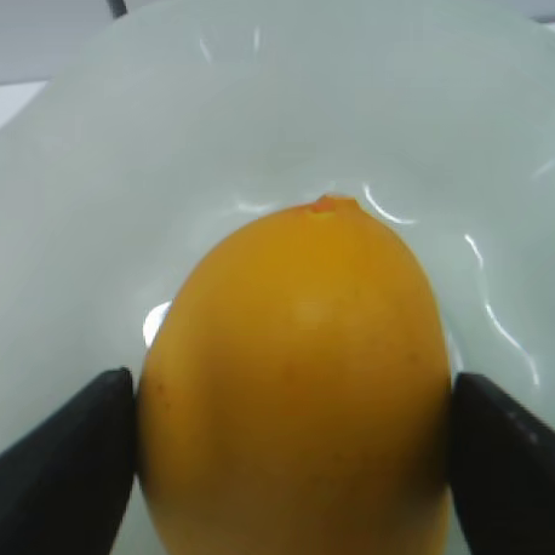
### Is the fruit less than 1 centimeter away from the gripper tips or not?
no

